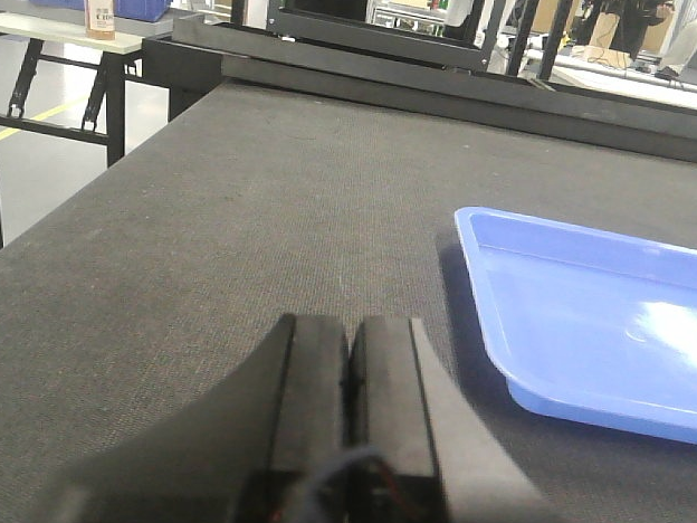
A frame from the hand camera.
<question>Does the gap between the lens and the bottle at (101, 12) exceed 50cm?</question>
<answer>Yes.</answer>
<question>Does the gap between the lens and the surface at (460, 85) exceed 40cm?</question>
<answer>Yes.</answer>
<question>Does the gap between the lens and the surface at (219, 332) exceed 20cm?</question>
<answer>Yes.</answer>
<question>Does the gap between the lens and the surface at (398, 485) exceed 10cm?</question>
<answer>No.</answer>
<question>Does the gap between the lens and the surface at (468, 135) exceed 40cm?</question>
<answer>Yes.</answer>
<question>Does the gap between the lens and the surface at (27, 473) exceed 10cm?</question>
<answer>Yes.</answer>
